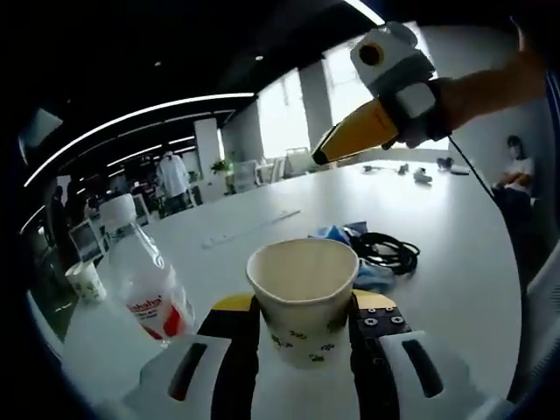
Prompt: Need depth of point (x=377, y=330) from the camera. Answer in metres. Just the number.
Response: 0.065

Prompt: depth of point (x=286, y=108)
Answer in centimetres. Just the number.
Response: 334.1

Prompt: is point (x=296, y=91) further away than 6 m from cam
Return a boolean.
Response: false

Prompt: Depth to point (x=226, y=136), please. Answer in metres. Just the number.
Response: 5.463

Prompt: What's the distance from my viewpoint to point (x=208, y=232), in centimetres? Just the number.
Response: 50.2

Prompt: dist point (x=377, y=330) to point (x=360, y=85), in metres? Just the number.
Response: 2.886

